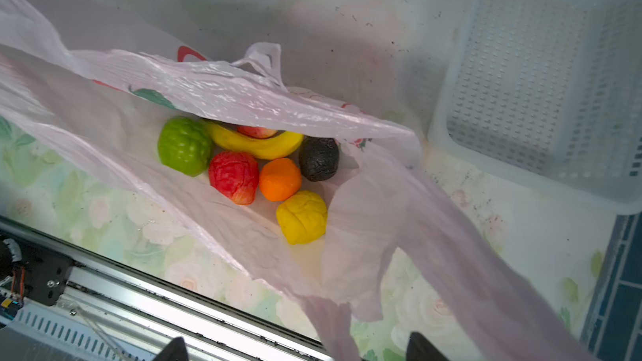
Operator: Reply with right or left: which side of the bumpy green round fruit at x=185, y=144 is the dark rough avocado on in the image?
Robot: right
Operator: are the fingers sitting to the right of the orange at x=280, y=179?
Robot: yes
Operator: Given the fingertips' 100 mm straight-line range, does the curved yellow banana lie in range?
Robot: no
